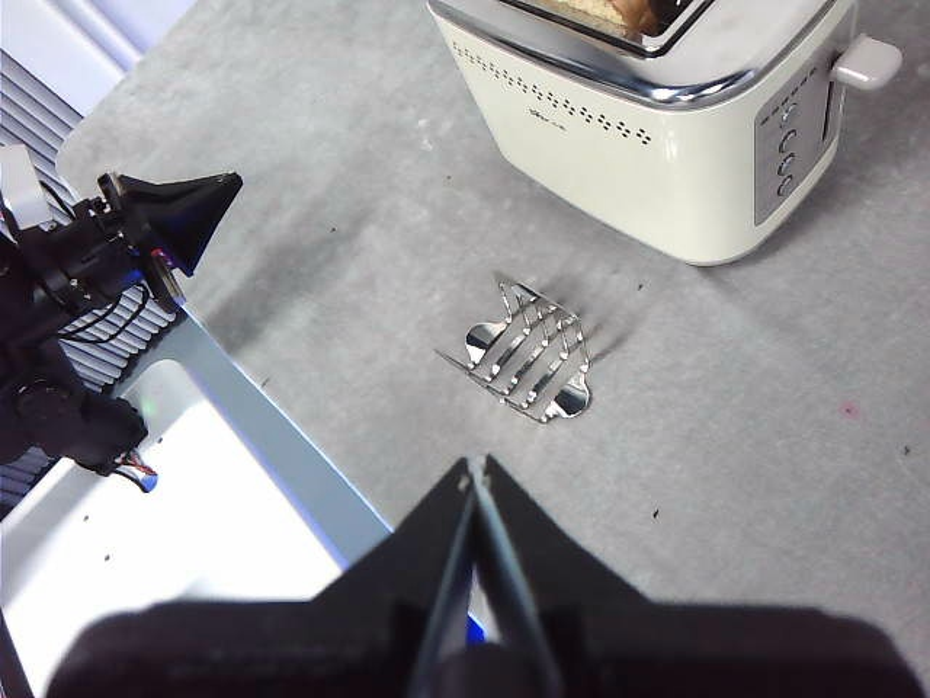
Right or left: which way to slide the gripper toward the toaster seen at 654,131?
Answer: Right for the toaster seen at 654,131.
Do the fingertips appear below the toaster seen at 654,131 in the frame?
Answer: Yes.
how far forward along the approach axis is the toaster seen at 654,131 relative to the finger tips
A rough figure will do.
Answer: 10 in from the fingertips.
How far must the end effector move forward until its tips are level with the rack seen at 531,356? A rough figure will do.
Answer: About 14 in.
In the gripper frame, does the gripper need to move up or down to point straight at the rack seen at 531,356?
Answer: The gripper should go down.
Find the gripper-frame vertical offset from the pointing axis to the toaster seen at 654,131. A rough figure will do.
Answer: Move the gripper 2 in up.
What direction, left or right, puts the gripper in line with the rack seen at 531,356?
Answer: Right, as far as I can tell.
